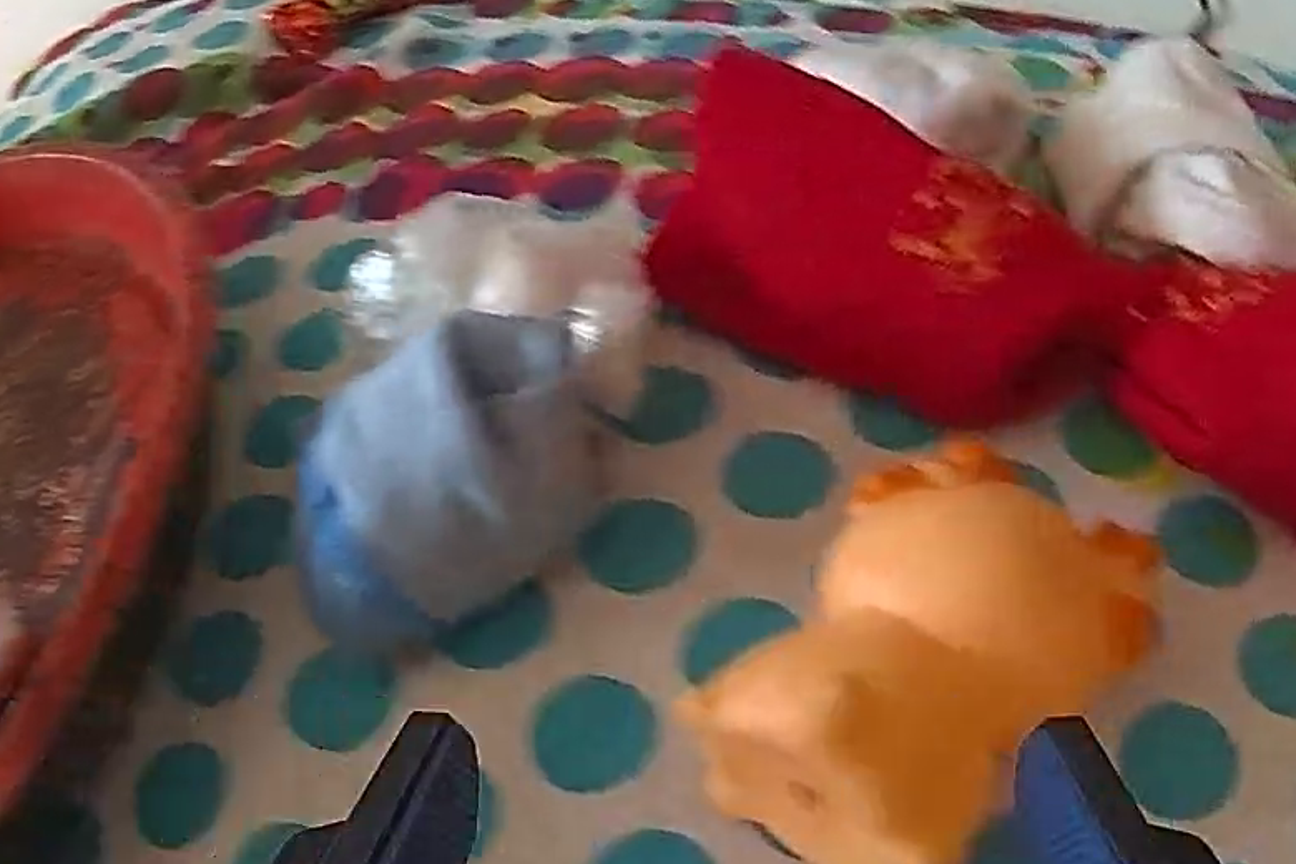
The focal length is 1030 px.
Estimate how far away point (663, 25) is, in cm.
36.5
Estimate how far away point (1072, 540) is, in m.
0.16
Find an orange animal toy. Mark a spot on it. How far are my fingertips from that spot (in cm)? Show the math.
Where the fingertips would meet: at (751, 754), depth ≈ 12.9 cm
Orange animal toy: at (974, 620), depth ≈ 15.0 cm
Ahead = object depth − fingertip depth = 15.0 − 12.9 = 2.1 cm
Right of the fingertips ≈ 3.4 cm
Down from the fingertips ≈ -1.4 cm
Total distance = √(ahead² + right² + down²) = √(2.1² + 3.4² + (-1.4)²) = 4.2 cm
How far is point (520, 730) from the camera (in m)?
0.19
